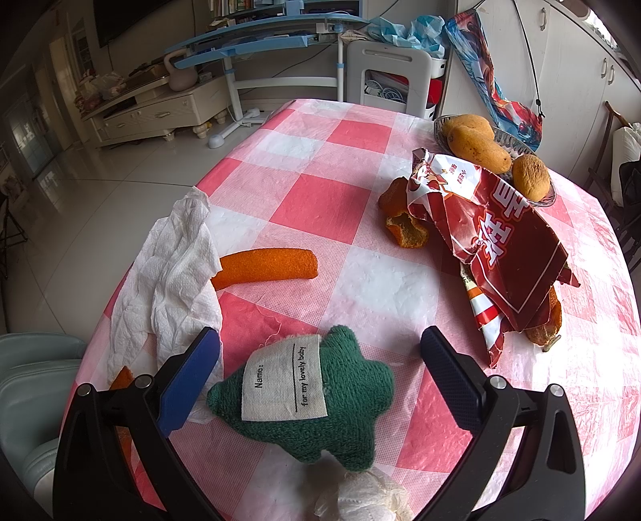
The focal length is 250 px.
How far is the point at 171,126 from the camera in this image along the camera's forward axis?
1.085m

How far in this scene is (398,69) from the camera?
0.689 meters

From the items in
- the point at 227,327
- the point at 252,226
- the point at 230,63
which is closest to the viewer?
the point at 227,327

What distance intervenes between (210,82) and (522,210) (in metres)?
1.401

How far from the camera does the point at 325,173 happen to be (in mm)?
183

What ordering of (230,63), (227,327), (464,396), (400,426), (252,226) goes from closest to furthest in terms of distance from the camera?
(464,396) < (400,426) < (227,327) < (252,226) < (230,63)

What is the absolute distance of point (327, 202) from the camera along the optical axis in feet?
0.539

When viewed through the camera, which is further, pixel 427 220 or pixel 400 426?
pixel 427 220

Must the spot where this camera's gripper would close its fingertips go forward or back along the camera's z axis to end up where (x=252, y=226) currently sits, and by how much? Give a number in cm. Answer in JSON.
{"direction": "forward", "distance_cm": 2.3}

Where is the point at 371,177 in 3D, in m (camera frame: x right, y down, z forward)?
(0.041, -0.064, 0.180)

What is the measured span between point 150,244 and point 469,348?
199mm

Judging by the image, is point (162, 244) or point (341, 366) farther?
point (162, 244)

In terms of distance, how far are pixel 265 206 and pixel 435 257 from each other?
116 millimetres

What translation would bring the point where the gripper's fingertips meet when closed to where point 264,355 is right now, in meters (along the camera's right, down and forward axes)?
(-0.021, 0.002, -0.040)

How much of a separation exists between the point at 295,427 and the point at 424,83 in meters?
1.014

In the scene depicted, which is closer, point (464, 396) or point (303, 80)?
point (464, 396)

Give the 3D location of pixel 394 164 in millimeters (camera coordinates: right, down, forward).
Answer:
(63, -81, 190)

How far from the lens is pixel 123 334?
10.8 cm

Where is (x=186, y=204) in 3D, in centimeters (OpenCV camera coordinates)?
(-7.7, -3.3, 12.7)

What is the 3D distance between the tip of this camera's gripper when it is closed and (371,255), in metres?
0.050

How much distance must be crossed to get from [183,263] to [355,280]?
9.1 centimetres

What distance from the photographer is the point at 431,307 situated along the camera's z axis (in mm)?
120

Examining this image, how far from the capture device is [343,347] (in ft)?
0.305

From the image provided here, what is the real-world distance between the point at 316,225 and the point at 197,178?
0.983 metres

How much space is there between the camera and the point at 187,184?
0.903 meters

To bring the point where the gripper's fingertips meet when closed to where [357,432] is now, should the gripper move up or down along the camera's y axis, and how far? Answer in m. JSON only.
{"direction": "down", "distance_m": 0.024}

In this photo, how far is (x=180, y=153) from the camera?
3.533ft
